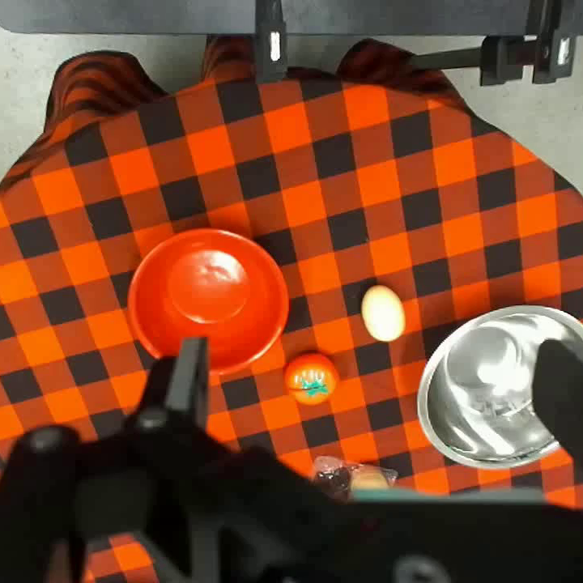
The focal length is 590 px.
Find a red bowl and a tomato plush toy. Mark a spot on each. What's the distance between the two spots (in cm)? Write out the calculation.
Red bowl: pixel (207, 296), depth ≈ 66.0 cm
Tomato plush toy: pixel (312, 378), depth ≈ 66.5 cm
Offset in the image plane ≈ 14.8 cm
Depth offset = 66.5 - 66.0 = 0.5 cm
Distance = sqrt(offset in the image plane^2 + depth offset^2) = sqrt(14.8^2 + 0.5^2) = 14.8 cm
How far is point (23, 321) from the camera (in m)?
0.668
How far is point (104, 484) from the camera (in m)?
0.110
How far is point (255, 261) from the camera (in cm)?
62.5
